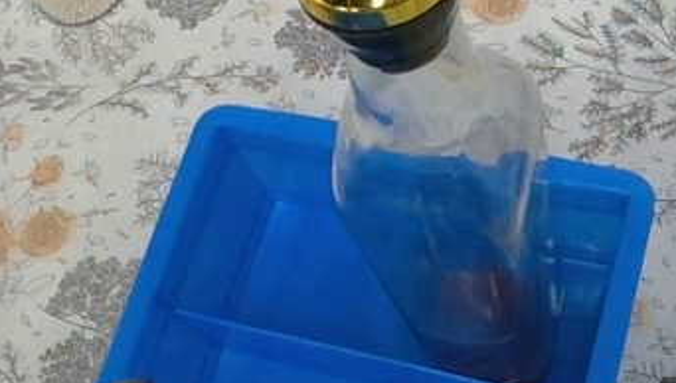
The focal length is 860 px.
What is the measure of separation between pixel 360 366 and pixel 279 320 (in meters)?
0.07

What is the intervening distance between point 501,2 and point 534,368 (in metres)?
0.22

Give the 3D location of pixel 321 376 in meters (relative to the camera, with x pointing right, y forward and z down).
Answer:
(-0.008, 0.406, 0.089)

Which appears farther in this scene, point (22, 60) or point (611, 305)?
point (22, 60)

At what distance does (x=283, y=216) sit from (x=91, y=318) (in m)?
0.12

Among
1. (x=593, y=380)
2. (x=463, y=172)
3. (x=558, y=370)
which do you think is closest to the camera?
(x=463, y=172)

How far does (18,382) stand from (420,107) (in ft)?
1.11

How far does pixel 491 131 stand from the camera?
210mm

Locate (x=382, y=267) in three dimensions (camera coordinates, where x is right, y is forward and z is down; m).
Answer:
(0.014, 0.268, 0.024)

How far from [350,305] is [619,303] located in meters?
0.15

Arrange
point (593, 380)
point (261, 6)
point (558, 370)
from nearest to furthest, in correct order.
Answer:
point (593, 380) < point (558, 370) < point (261, 6)

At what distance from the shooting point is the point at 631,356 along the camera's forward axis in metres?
0.38

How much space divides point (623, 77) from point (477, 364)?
19.0 centimetres

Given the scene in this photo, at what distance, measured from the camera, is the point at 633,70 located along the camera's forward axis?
17.32 inches

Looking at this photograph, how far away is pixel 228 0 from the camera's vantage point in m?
0.53

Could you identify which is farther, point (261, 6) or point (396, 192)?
point (261, 6)

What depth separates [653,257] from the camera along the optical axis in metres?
0.39

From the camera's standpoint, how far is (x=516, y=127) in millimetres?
216

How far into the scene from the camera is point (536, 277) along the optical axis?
297mm

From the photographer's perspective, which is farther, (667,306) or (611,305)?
(667,306)

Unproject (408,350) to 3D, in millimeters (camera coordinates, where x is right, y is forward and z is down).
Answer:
(34, 401, 76)

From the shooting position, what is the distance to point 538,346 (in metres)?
0.34

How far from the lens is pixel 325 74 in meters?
0.49
